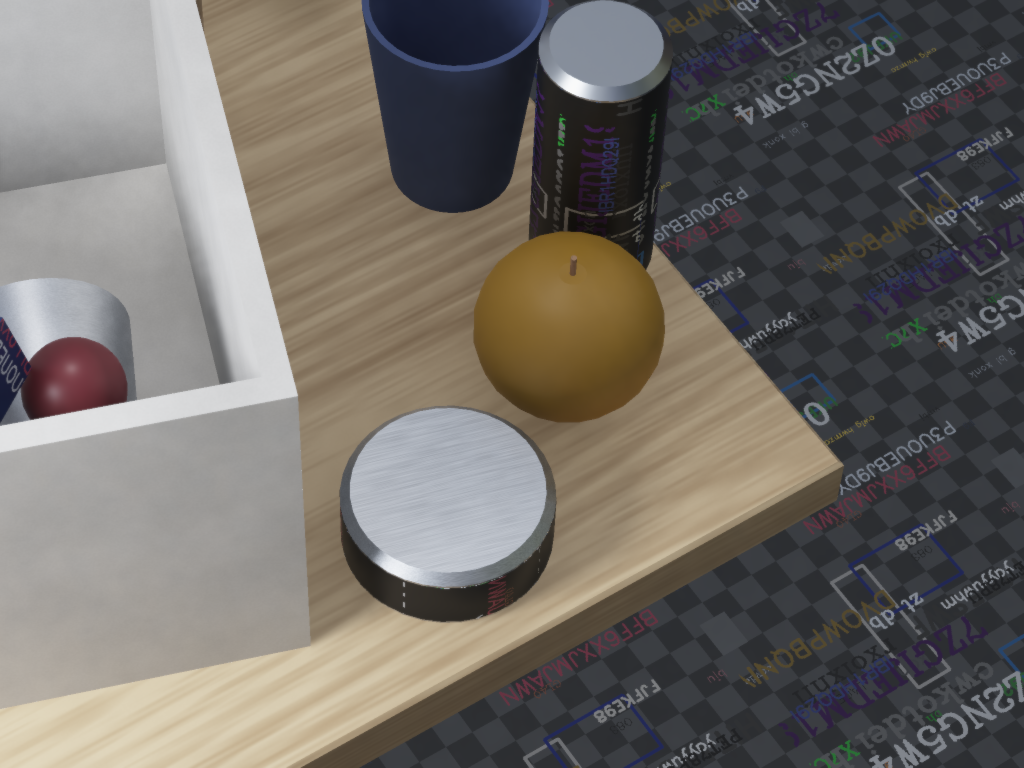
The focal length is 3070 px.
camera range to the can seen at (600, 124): 1.2 m
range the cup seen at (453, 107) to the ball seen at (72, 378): 0.2 m
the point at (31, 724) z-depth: 1.2 m
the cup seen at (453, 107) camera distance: 1.3 m
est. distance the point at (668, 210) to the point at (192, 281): 1.0 m
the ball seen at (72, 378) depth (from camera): 1.1 m
